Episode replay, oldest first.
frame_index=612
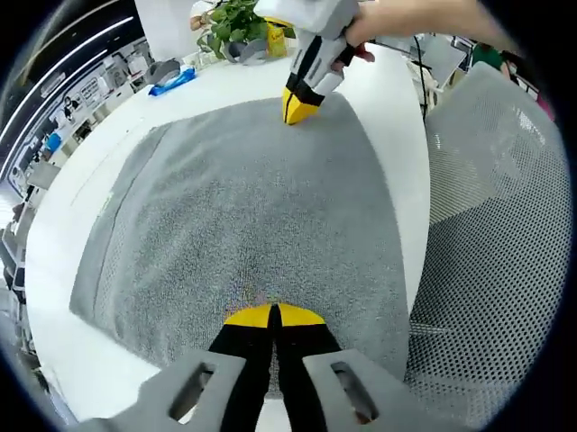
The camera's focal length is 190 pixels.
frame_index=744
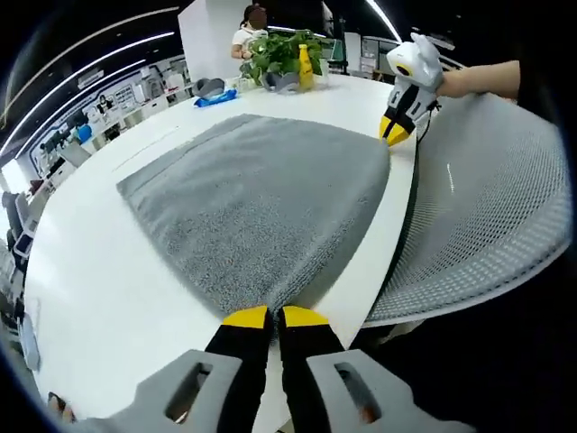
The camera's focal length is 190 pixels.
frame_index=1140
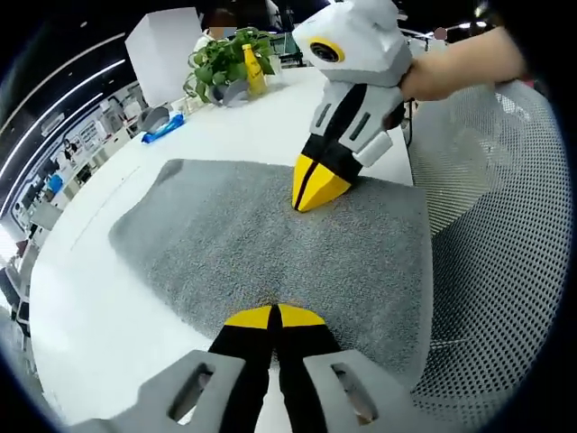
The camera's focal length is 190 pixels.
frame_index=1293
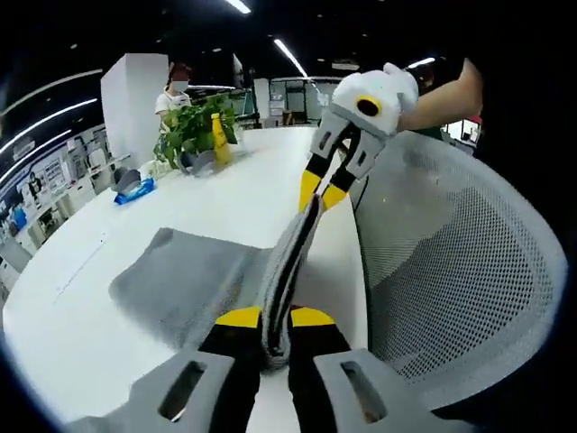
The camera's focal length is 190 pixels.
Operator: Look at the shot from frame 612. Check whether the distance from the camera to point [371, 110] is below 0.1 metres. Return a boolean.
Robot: False
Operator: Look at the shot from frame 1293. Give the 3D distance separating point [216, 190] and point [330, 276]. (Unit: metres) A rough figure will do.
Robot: 0.39
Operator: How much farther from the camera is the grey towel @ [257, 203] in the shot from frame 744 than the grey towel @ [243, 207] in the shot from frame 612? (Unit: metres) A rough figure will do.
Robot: 0.04
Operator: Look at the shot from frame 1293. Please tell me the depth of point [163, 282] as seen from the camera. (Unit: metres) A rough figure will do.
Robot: 0.23
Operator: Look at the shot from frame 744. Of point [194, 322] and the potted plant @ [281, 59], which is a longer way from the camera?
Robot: potted plant @ [281, 59]
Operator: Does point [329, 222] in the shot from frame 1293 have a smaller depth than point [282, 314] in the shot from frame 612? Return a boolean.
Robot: False
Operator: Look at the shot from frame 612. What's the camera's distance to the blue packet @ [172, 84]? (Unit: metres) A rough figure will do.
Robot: 0.42
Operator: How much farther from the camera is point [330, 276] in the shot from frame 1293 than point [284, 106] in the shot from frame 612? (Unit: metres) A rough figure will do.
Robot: 0.03
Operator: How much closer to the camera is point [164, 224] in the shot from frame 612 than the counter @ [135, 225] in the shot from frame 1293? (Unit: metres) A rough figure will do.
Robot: 0.22
